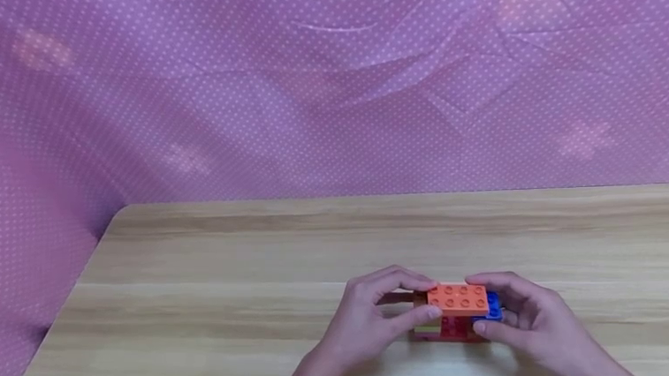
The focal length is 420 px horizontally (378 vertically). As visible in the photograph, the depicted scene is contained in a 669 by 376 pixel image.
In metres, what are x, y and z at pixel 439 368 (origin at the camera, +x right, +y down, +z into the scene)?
(0.130, 0.245, 0.531)

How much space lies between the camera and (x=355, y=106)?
1.955ft

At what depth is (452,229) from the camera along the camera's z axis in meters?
0.67

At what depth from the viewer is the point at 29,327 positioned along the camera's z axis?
2.052ft

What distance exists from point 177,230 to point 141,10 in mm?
415

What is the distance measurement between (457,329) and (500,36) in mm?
410

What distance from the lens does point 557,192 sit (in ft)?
2.28

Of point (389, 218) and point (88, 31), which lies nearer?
point (88, 31)

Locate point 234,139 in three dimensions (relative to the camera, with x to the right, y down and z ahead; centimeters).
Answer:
(-15.4, -8.4, 65.5)

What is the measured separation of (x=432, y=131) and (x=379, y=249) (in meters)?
0.22

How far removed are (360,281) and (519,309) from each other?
0.19 m

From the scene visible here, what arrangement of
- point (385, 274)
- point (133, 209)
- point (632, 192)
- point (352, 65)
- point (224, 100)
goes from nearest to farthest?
point (385, 274), point (352, 65), point (224, 100), point (632, 192), point (133, 209)

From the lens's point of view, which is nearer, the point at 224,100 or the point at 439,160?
the point at 224,100

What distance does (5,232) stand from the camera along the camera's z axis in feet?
1.85

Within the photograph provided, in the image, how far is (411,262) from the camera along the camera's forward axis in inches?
25.77

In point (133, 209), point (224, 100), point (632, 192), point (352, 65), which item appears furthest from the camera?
point (133, 209)

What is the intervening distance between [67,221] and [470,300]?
2.062 feet

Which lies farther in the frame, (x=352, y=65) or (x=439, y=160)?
(x=439, y=160)

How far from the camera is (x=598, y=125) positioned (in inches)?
23.32

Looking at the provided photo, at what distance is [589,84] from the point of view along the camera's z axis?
543mm

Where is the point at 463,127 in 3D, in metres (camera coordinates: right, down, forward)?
(0.190, -0.099, 0.617)

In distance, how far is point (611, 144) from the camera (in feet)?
2.03

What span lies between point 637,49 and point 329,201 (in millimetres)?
504
